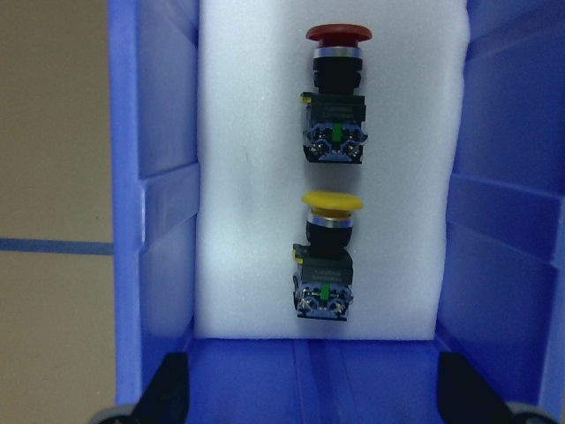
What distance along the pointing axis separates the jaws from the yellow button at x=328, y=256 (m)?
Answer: around 0.097 metres
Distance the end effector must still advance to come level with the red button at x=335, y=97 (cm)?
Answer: around 8.7 centimetres
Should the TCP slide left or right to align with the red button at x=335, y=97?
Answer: right
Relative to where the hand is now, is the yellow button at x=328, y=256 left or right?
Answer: right
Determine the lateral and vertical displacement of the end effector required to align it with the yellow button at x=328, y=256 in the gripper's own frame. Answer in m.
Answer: right: 0.014 metres, up: 0.020 metres
